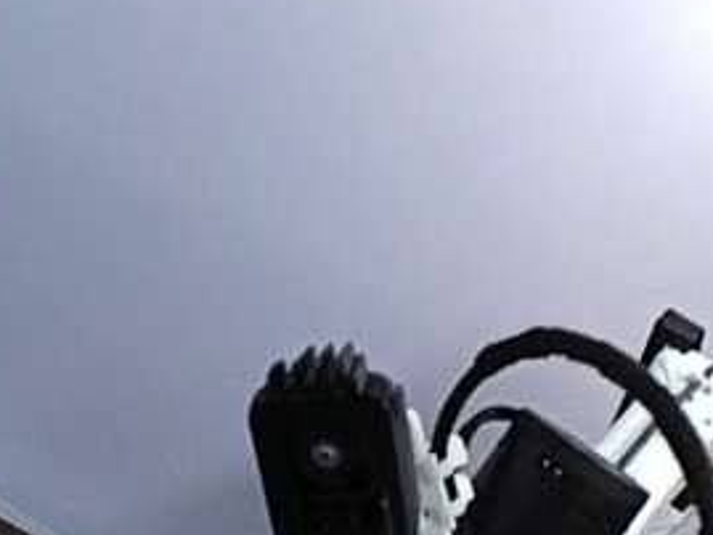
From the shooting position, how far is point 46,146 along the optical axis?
730 millimetres

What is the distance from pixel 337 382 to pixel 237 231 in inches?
21.17

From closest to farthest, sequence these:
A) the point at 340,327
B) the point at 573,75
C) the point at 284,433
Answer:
the point at 284,433, the point at 573,75, the point at 340,327

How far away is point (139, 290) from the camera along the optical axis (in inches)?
29.33

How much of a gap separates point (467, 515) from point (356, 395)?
0.354 ft

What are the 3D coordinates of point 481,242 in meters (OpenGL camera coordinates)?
(0.101, 0.020, -0.720)

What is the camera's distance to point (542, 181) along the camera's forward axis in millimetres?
709

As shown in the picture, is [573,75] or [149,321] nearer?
[573,75]

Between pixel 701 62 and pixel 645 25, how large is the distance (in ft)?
0.18

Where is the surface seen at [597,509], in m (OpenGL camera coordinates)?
(0.078, -0.077, -0.274)

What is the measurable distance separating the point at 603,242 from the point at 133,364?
0.41m

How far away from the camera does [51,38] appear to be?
2.343ft

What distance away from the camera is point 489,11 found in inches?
27.14

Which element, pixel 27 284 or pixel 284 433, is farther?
pixel 27 284

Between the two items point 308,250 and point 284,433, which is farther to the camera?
point 308,250

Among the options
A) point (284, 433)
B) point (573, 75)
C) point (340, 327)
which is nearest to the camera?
point (284, 433)

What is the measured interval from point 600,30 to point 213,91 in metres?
0.32

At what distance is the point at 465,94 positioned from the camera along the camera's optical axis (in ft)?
2.30

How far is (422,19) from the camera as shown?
2.276 feet

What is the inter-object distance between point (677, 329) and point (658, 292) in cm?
23.5

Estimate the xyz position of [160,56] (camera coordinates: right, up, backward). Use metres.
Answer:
(-0.160, 0.175, -0.712)

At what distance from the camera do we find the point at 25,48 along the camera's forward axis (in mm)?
717

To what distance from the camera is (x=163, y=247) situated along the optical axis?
737 millimetres
